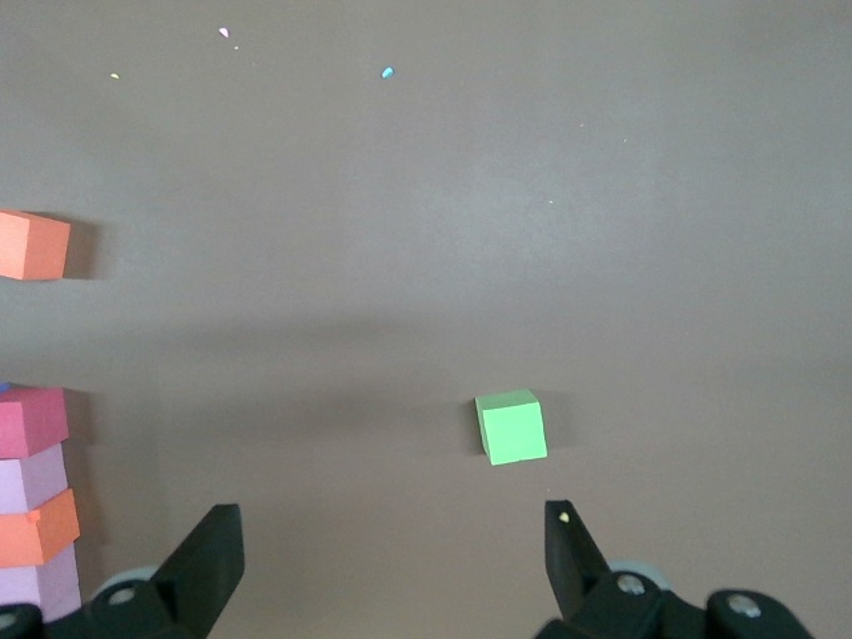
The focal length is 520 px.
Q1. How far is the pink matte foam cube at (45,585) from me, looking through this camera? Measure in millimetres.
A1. 559 mm

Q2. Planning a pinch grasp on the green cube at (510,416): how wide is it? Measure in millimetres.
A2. 64 mm

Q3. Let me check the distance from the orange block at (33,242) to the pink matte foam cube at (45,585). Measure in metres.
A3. 0.371 m

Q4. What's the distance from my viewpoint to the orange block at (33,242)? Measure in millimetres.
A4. 513 mm

